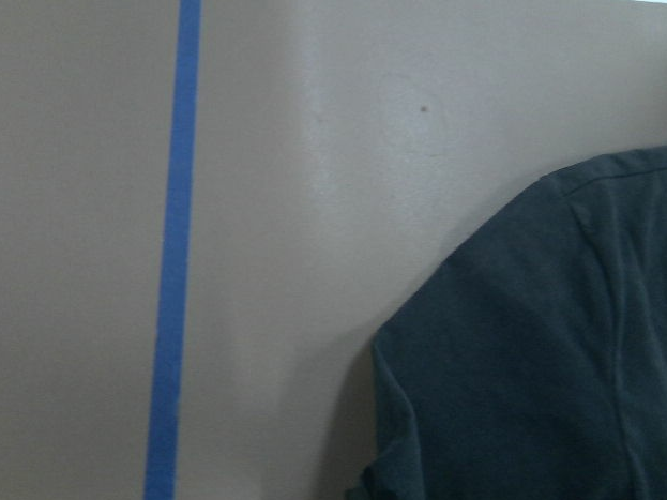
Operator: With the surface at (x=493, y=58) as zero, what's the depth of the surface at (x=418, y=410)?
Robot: -8.9 cm
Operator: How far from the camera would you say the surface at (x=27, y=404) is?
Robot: 17.0 cm
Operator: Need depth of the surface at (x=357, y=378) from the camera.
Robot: 20.4 cm
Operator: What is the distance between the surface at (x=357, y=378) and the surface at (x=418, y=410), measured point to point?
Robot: 2.8 cm
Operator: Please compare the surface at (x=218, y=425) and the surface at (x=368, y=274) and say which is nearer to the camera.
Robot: The surface at (x=218, y=425)
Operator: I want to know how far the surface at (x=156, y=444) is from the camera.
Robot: 17.6 cm
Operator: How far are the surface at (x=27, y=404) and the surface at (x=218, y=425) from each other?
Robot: 6.5 cm
